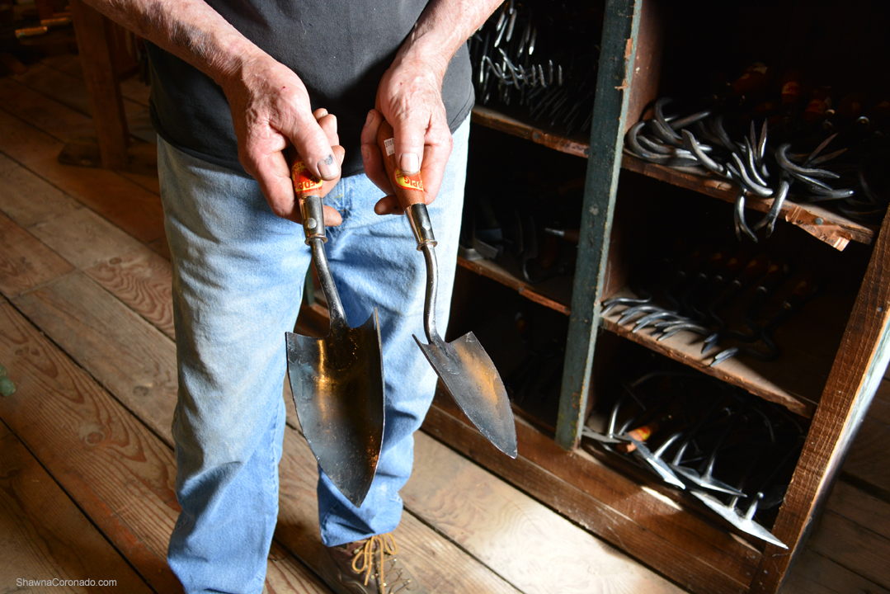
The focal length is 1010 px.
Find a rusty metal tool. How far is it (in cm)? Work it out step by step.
Pixel: (336, 370)
Opposite edges: (299, 157), (357, 504)
Span in pixels = √((357 − 299)² + (504 − 157)²) = 352 px
True span ≈ 29.0 cm
Distance = focal length × true span ÷ span in pixels = 1010 × 29.0 ÷ 352 = 83.2 cm
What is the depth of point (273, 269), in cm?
94.0
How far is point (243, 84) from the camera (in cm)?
80.9
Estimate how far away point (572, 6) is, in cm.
122.7
